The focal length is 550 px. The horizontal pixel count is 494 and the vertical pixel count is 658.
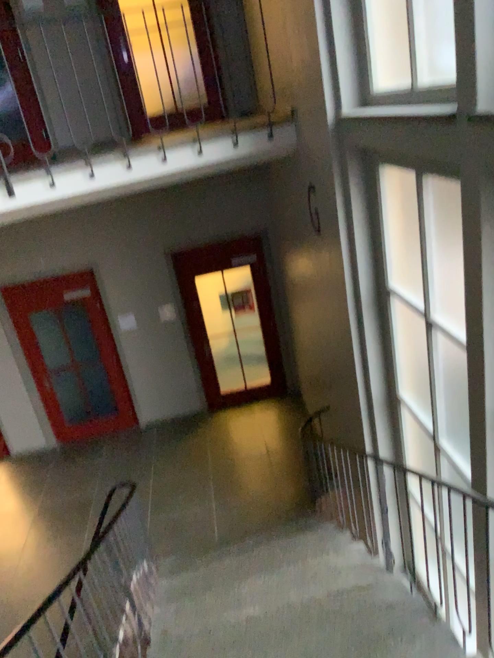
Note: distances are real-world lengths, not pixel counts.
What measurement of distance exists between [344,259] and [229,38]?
1844 mm

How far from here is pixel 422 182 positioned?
2.82 metres

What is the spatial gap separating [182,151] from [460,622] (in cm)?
356

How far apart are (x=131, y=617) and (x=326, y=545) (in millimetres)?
1711

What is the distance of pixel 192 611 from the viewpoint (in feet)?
11.5

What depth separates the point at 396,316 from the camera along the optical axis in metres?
3.94

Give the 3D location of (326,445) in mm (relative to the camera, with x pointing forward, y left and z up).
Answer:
(4738, -700, -1063)

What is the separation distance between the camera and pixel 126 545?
3869 millimetres

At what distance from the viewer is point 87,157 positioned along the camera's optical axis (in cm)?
399

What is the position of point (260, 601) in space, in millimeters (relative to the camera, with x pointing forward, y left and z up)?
(3490, -90, -1783)

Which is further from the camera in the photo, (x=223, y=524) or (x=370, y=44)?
(x=223, y=524)

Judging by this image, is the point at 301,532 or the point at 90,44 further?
the point at 301,532

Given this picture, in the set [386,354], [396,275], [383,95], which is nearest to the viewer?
[383,95]

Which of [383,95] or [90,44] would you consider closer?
[383,95]

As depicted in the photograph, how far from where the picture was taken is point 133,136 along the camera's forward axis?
407cm

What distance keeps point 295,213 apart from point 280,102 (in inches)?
37.2

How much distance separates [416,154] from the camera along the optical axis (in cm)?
246

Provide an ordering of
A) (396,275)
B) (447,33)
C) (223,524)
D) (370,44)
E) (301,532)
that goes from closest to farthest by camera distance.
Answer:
1. (447,33)
2. (370,44)
3. (396,275)
4. (301,532)
5. (223,524)

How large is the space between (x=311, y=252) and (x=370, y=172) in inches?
46.9

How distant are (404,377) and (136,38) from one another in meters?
3.11

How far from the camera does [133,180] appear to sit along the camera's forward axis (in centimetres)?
416

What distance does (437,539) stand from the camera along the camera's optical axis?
10.0 feet

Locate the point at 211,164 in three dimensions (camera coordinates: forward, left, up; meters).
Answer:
(4.38, 0.28, 1.26)
